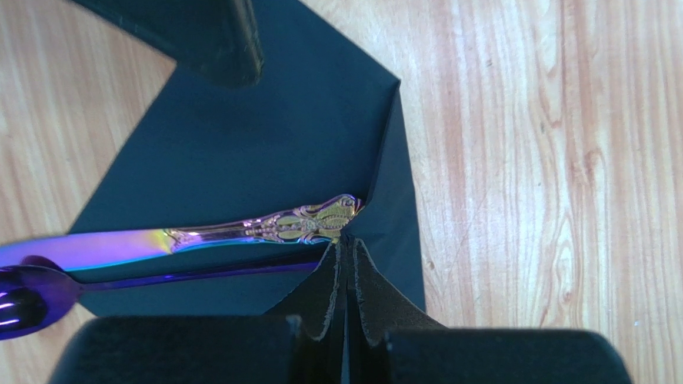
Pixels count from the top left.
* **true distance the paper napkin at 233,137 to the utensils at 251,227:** 4.7cm
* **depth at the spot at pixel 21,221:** 20.7cm
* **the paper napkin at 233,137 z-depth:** 19.5cm
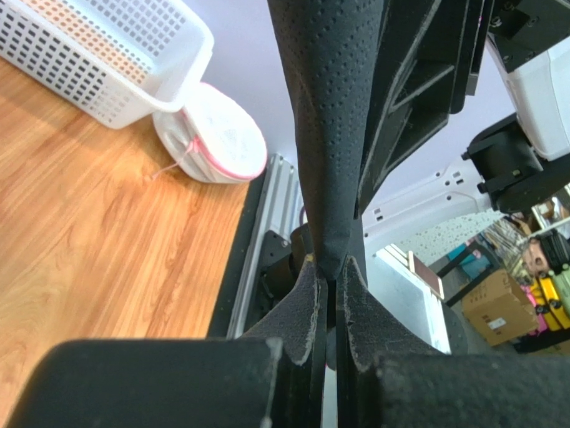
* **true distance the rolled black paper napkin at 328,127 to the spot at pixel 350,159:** 1.2cm
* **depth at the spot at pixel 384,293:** 85.0cm
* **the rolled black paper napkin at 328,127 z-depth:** 8.8cm
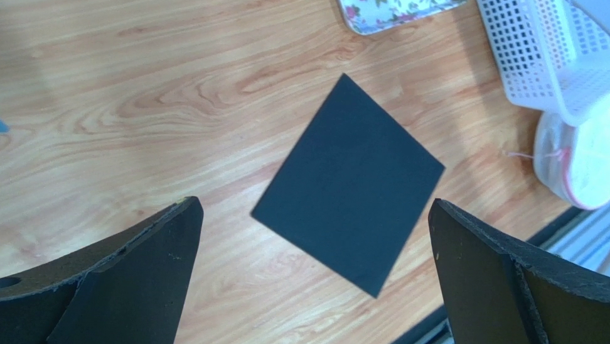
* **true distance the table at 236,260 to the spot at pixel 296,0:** 29.5cm
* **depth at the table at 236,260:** 43.6cm
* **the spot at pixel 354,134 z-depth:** 49.3cm
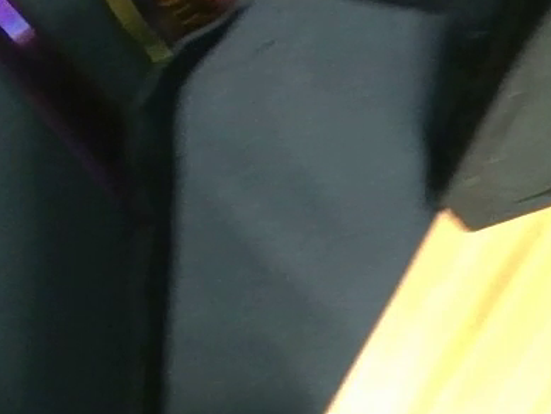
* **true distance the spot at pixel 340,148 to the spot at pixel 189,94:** 3.2cm
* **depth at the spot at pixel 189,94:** 12.9cm
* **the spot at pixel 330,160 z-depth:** 15.1cm
